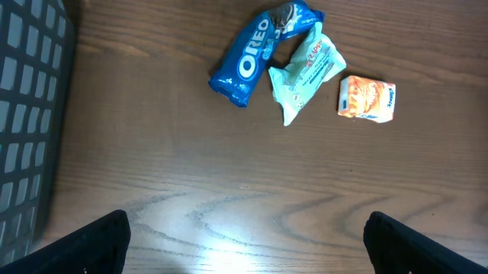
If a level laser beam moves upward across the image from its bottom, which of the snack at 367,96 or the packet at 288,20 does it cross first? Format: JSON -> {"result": "the snack"}
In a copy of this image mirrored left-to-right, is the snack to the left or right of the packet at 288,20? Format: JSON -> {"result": "left"}
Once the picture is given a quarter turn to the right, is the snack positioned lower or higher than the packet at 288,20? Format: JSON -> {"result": "lower"}
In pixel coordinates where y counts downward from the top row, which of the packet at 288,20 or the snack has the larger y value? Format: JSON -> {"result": "the snack"}
